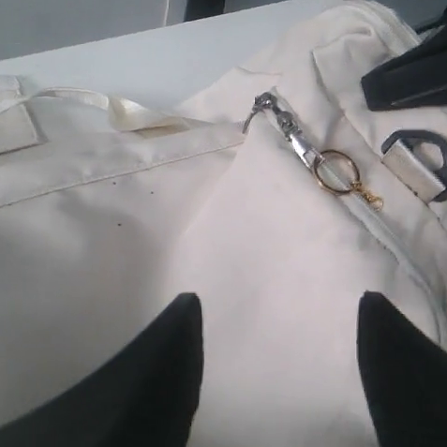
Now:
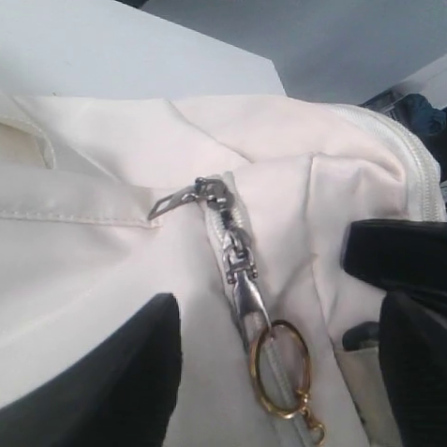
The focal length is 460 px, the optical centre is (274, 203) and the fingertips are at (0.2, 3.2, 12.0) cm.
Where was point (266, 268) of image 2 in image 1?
[310, 127]
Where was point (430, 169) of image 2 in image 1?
[388, 16]
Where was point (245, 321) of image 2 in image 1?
[305, 156]
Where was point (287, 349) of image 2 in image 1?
[338, 163]
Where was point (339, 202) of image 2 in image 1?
[345, 69]
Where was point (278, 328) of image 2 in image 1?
[327, 154]
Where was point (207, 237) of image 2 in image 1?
[271, 125]
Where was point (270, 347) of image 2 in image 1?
[324, 164]
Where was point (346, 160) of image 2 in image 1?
[335, 42]
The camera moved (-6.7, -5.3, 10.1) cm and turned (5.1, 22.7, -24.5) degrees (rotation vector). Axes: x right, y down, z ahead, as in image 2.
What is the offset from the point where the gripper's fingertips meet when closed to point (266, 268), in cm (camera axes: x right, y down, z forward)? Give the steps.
Same point in image 1: (310, 127)
Lens distortion: small
Corrected for the turn = (310, 127) rotated by (-5.1, -22.7, 24.5) degrees = (150, 149)
Disparity in y = 149 - 268 = -119 px
Pixels from centre = 149 - 203 = -54 px
Depth = (focal length * move down - pixels from centre * move ahead) / disparity = (460 * (-5.3) - (-54) * 10.1) / (-119) = (-2438 - (-545.4)) / (-119) = -1892.6 / (-119) = 15.9 cm
Right of the camera = (x - centre x) * depth / focal length = (266 - 274) * 15.9 / 460 = -0.3 cm
Down from the camera = (y - centre y) * depth / focal length = (268 - 203) * 15.9 / 460 = 2.2 cm
From the fingertips = (right, down, depth) - fingertips = (-0.3, 2.2, 15.9) - (0.2, 3.2, 12.0) = (-0.5, -1.0, 3.9) cm
Between the fingers? no
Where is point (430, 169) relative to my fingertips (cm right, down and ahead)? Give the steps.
Same point in image 1: (388, 16)
Lens distortion: small
Corrected for the turn = (388, 16) rotated by (-5.1, -22.7, 24.5) degrees = (262, 91)
Disparity in x = 262 - 430 = -168 px
Pixels from centre = 262 - 274 = -12 px
Depth = (focal length * move right - pixels from centre * move ahead) / disparity = (460 * (-6.7) - (-12) * 10.1) / (-168) = (-3082 - (-121.2)) / (-168) = -2960.8 / (-168) = 17.6 cm
Right of the camera = (x - centre x) * depth / focal length = (430 - 274) * 17.6 / 460 = 6.0 cm
Down from the camera = (y - centre y) * depth / focal length = (169 - 203) * 17.6 / 460 = -1.3 cm
From the fingertips = (right, down, depth) - fingertips = (6.0, -1.3, 17.6) - (0.2, 3.2, 12.0) = (5.8, -4.5, 5.6) cm
Between the fingers? no
